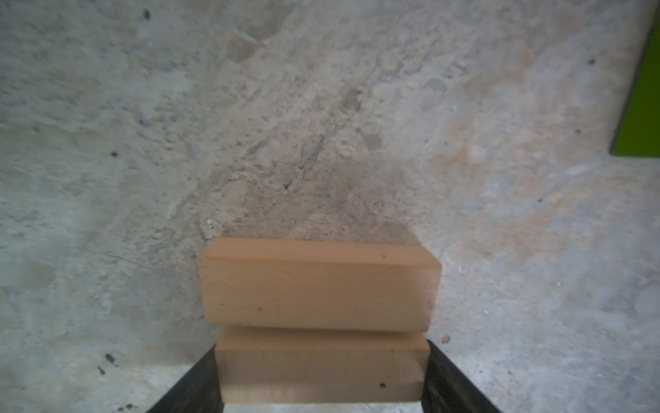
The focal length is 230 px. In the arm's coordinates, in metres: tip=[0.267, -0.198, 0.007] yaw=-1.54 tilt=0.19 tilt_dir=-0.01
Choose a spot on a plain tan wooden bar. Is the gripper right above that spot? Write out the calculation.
Plain tan wooden bar: pixel (321, 372)
Going straight down, the gripper lands at: (316, 354)
Offset right in the image ≈ 0.002 m
Offset up in the image ≈ 0.007 m, after correcting for the viewing angle (in raw pixels, the point is below the landing spot)
Image right, in the arm's axes = (cos(yaw), sin(yaw)) = (cos(-1.54), sin(-1.54)) = (0.031, -1.000)
Image up, in the arm's axes = (-sin(yaw), cos(yaw)) = (1.000, 0.031)
Move = offset right · image right + offset up · image up = 0.002 · (0.031, -1.000) + 0.007 · (1.000, 0.031) = (0.007, -0.002) m
New position = tip + move = (0.267, -0.198) + (0.007, -0.002) = (0.274, -0.200) m
Distance to move = √(0.007² + (-0.002)²) = 0.007 m
Lined up (within 0.02 m)? 0.007 < 0.02, so yes
